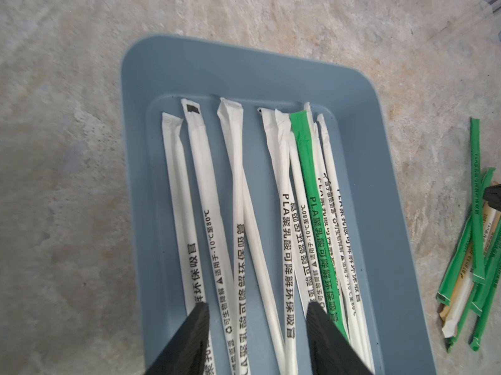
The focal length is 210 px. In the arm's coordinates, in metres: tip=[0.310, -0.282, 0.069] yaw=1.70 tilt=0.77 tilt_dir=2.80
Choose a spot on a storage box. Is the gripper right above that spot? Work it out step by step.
Storage box: pixel (255, 68)
Going straight down, the gripper lands at: (236, 291)
Error right in the picture ≈ 0.004 m
Error up in the picture ≈ 0.134 m
Picture right, in the arm's axes = (cos(yaw), sin(yaw)) = (cos(1.70), sin(1.70)) = (-0.129, 0.992)
Picture up, in the arm's axes = (-sin(yaw), cos(yaw)) = (-0.992, -0.129)
Move = error right * picture right + error up * picture up = 0.004 * (-0.129, 0.992) + 0.134 * (-0.992, -0.129) = (-0.133, -0.013) m
Goal = tip + move = (0.310, -0.282) + (-0.133, -0.013) = (0.177, -0.295) m
Distance to move = sqrt((-0.133)^2 + (-0.013)^2) = 0.134 m
Lined up (within 0.02 m)? 0.134 >= 0.02, so no
